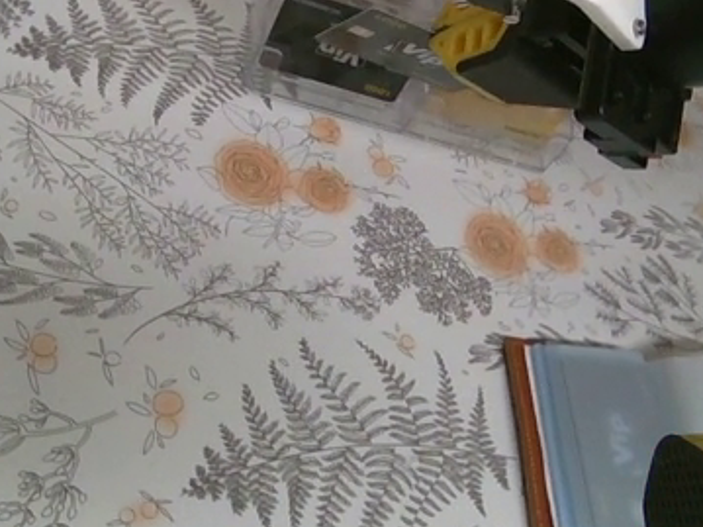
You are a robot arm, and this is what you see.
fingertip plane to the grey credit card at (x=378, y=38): 34.9 cm
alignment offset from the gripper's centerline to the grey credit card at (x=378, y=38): 6.2 cm right, 3.3 cm down
